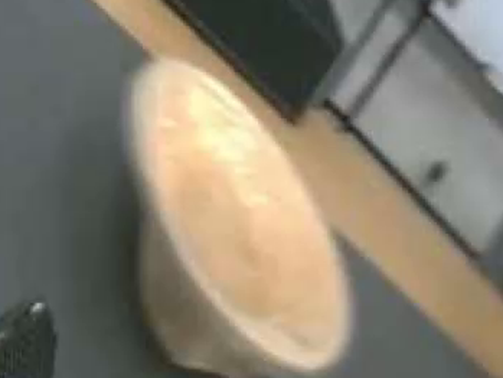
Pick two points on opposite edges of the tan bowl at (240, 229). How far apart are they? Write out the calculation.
Physical size ≈ 18.0 cm
Opposite edges: (229, 91), (252, 375)
Apparent size = sqrt((252 - 229)^2 + (375 - 91)^2) = 285 px
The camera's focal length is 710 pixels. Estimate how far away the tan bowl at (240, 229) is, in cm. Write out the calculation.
Distance = focal length * physical size / apparent size = 710 * 18.0 / 285 = 44.8 cm
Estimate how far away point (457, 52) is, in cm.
306.9
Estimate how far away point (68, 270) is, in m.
0.367
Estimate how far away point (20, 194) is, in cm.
37.6
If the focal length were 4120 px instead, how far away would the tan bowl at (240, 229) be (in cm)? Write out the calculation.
Distance = focal length * physical size / apparent size = 4120 * 18.0 / 285 = 260.2 cm
